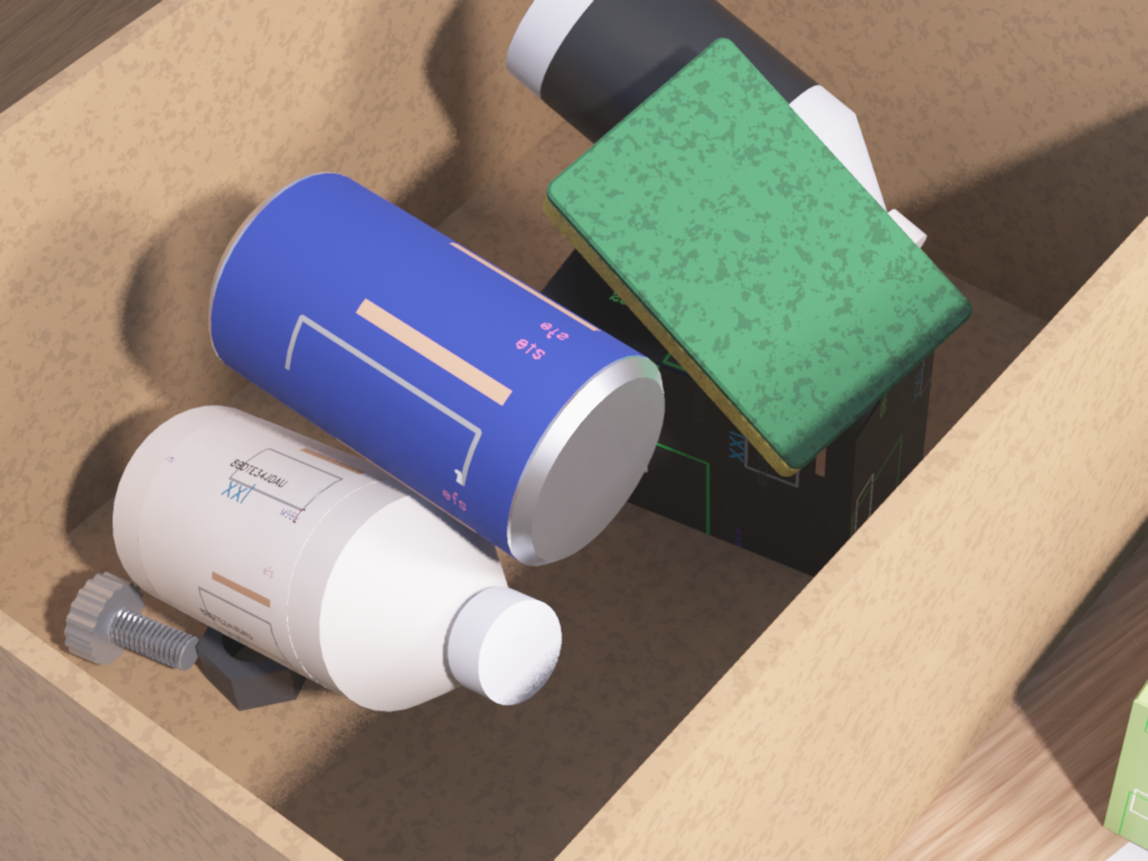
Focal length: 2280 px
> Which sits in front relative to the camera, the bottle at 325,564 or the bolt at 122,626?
The closer one is the bottle.
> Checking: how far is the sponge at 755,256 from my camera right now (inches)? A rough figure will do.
I'd say 26 inches.
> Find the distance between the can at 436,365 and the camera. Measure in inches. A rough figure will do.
Approximately 24 inches.
